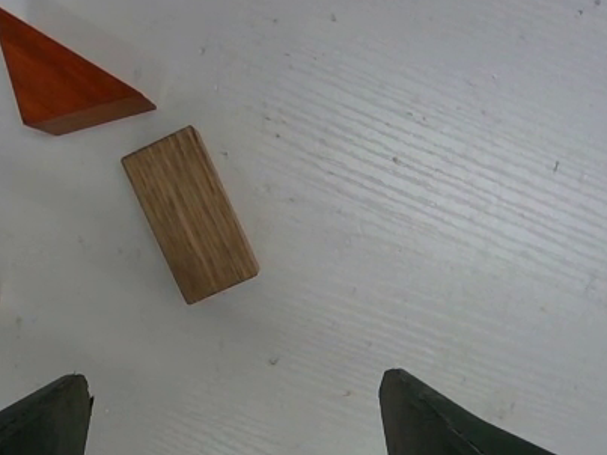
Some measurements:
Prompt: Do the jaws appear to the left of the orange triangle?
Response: no

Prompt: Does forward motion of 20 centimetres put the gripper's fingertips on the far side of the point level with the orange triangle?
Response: yes

